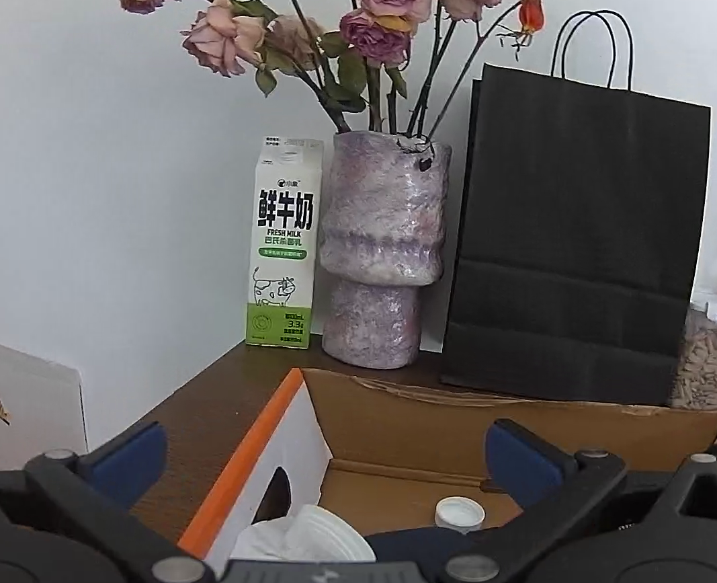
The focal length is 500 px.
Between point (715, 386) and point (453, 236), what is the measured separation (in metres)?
0.363

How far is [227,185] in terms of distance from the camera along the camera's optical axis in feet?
2.107

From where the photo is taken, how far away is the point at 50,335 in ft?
2.487

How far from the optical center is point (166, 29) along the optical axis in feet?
2.008

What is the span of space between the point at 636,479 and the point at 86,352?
2.739ft

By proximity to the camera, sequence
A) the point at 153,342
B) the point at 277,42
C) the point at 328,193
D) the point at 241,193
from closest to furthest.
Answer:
the point at 277,42, the point at 328,193, the point at 241,193, the point at 153,342

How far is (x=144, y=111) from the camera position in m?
0.643

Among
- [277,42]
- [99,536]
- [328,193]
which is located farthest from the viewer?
[328,193]

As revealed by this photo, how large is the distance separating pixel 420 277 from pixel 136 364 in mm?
485

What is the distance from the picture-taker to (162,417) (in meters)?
0.375

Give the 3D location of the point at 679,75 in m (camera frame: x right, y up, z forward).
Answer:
(0.410, 0.272, 0.498)

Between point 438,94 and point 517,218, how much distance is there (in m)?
0.183

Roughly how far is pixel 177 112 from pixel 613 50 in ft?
1.897

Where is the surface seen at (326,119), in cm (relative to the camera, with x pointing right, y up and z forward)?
(-3.8, 21.4, 60.1)

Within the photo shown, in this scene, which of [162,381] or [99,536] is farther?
[162,381]

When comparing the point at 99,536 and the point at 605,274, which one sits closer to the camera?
the point at 99,536

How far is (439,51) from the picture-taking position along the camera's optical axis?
16.95 inches

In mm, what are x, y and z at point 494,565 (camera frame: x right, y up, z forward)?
(19, -38, 60)

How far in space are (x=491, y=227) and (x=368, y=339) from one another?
6.76 inches

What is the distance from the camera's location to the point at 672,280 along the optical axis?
1.456ft

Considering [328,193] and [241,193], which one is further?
[241,193]

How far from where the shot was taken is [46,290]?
0.741 m

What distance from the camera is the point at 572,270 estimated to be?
0.474 meters
